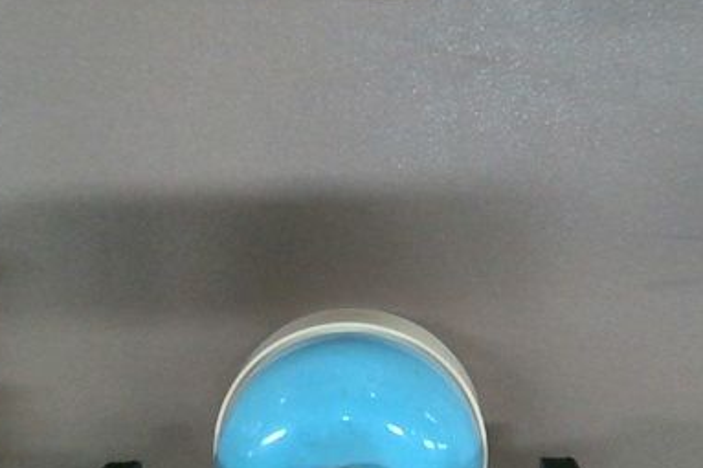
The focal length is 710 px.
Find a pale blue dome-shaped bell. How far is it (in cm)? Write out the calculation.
Pixel: (349, 452)
Opposite edges: (215, 457), (485, 457)
Size in pixels = 485 - 215 = 270 px
Actual size: about 5.8 cm
Distance from the camera = focal length * actual size / size in pixels = 710 * 5.8 / 270 = 15.3 cm
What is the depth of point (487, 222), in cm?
16.9
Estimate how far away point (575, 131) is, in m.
0.166
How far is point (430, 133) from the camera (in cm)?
16.7
